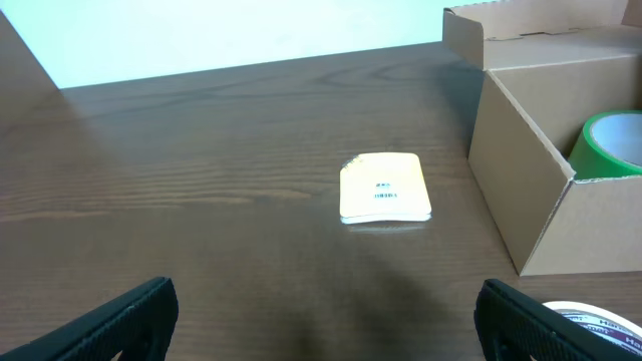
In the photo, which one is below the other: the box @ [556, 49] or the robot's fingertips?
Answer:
the robot's fingertips
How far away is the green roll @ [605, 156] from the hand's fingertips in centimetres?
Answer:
27 centimetres
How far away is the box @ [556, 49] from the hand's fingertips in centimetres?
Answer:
34 centimetres
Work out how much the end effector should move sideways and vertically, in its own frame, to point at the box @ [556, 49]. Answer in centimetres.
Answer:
right 22 centimetres and up 5 centimetres
